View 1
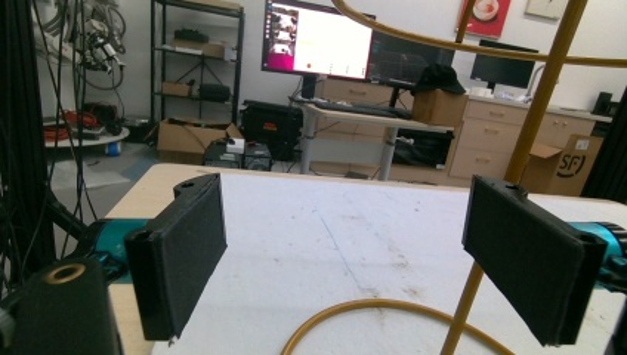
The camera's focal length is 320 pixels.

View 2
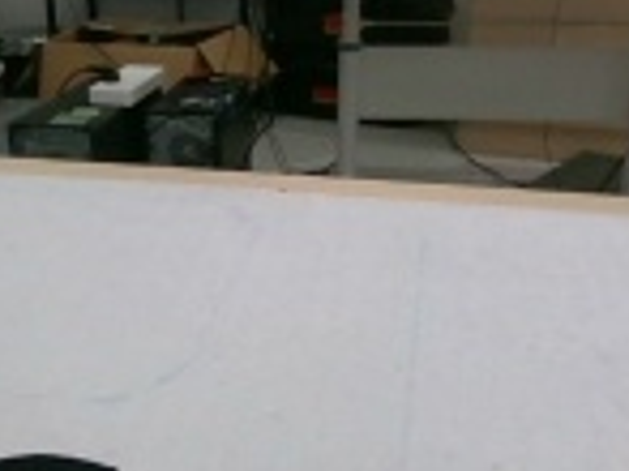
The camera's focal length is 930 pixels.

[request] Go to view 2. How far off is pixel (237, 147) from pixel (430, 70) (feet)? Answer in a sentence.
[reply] The segment joining pixel (430, 70) and pixel (237, 147) has a length of 1.4 feet.
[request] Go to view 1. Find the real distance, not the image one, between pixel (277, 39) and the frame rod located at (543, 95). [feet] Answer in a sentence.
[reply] Measured point to point, pixel (277, 39) and the frame rod located at (543, 95) are 5.7 feet apart.
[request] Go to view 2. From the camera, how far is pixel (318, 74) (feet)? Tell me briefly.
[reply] The depth of pixel (318, 74) is 9.9 feet.
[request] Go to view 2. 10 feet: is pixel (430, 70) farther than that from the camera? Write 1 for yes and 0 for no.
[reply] 0
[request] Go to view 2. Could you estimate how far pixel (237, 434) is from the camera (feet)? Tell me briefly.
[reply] Pixel (237, 434) sits 0.9 feet from the camera.
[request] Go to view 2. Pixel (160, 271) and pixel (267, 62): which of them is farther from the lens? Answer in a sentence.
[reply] Out of pixel (160, 271) and pixel (267, 62), the one further from the camera is pixel (267, 62).
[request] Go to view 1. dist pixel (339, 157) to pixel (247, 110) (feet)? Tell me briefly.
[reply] From pixel (339, 157) to pixel (247, 110) it is 3.9 feet.
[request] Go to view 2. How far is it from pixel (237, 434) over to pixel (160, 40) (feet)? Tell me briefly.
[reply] The 3D distance between pixel (237, 434) and pixel (160, 40) comes to 8.9 feet.
